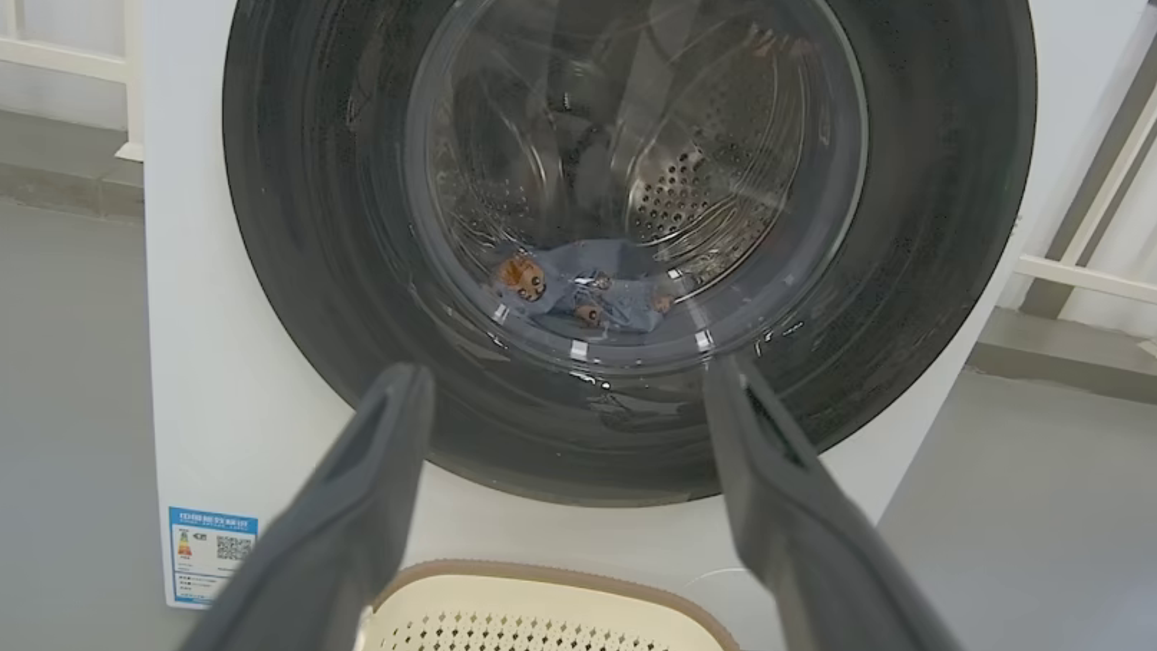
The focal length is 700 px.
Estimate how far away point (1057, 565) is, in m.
0.861
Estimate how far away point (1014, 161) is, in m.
0.404
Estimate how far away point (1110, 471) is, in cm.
109.6
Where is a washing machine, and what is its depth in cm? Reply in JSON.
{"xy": [631, 32], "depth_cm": 42.5}
